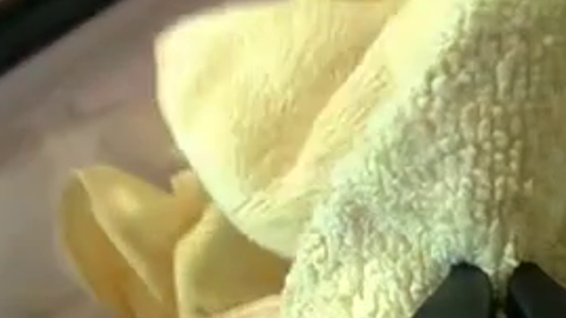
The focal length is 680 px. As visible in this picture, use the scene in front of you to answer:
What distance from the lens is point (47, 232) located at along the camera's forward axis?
306 millimetres

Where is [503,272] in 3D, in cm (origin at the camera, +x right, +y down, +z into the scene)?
(3.2, 1.6, 9.4)

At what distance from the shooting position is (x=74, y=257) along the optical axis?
0.297 metres

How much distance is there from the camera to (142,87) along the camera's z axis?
1.038 ft

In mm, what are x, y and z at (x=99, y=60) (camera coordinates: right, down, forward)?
(-76, -42, 319)

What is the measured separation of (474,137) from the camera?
0.100m

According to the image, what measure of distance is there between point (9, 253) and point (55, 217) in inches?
0.88

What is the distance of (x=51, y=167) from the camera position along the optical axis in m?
0.312

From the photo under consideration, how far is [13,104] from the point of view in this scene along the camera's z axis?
0.317 metres

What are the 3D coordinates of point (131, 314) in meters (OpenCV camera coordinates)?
(-0.056, 0.060, 0.279)

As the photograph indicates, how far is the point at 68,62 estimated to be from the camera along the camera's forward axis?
0.320 metres

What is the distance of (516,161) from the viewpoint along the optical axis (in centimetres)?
9.8

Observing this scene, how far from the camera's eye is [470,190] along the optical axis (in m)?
0.100
